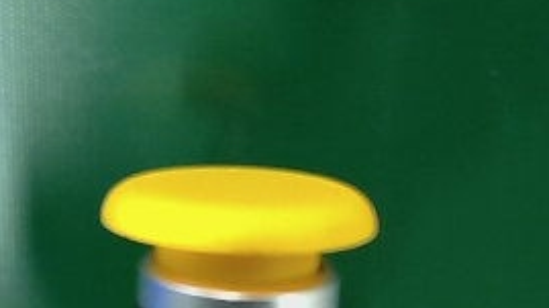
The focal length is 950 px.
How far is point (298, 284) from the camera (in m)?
0.14
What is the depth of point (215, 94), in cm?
18.9
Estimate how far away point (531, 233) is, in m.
0.20
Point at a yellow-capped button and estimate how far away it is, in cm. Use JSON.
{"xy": [237, 229], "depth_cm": 14.0}
